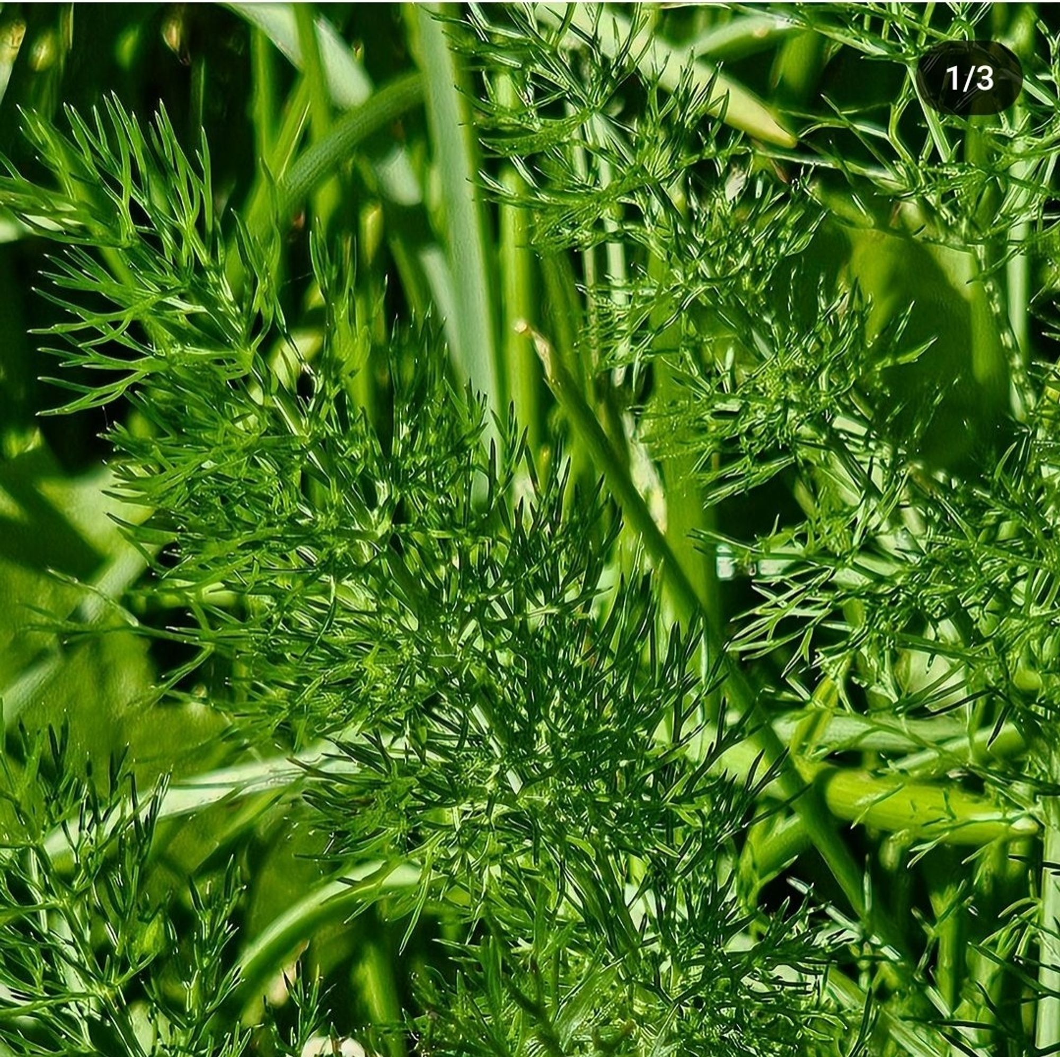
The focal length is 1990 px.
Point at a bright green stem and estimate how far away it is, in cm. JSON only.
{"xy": [711, 638], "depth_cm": 30.5}
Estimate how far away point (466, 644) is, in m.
0.26
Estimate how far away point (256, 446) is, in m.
0.24
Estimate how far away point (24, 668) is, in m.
0.40
